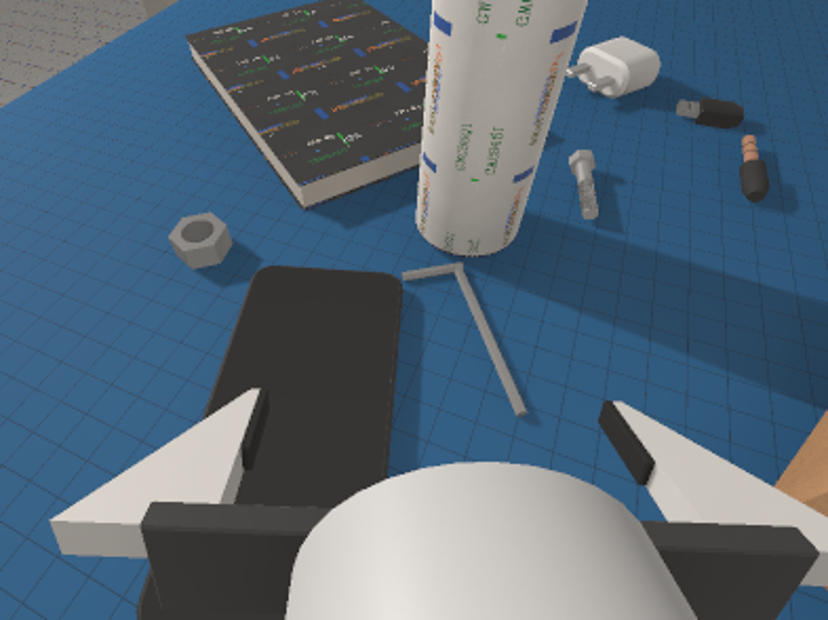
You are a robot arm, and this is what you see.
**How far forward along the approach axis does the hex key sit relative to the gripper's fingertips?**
about 7.6 centimeters

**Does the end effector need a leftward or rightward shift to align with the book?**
left

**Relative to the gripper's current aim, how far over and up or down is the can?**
right: 2.4 centimeters, up: 8.8 centimeters

